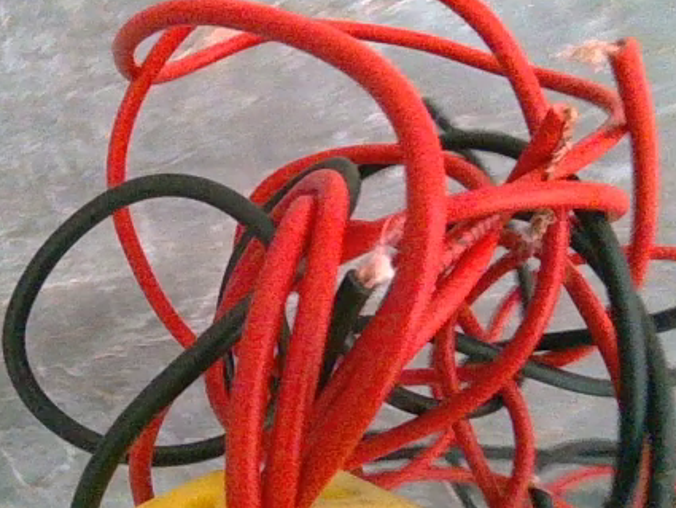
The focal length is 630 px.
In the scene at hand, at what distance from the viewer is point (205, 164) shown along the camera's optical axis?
0.185 meters

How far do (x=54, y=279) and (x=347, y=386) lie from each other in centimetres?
11.9

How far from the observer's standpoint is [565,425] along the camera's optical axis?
10.08 inches

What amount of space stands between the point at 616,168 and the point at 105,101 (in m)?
0.237

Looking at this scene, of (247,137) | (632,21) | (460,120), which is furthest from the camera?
(632,21)

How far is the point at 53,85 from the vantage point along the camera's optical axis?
0.162 meters

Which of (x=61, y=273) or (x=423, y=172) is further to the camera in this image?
(x=61, y=273)

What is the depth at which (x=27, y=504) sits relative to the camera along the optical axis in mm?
142

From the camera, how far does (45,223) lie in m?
0.155

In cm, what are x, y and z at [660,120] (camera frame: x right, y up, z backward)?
(16.3, 6.8, -33.8)

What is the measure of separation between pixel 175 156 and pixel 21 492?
0.323 feet

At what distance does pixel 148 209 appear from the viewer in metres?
0.172

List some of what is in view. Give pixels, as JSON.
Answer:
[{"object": "cables", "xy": [277, 346]}]

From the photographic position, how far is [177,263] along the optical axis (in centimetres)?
17.4

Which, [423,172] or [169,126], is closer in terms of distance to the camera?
[423,172]

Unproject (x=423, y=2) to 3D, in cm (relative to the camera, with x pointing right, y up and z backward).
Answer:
(3.3, 9.9, -25.2)

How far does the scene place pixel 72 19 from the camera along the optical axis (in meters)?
0.169

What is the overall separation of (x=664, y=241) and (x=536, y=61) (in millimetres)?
110
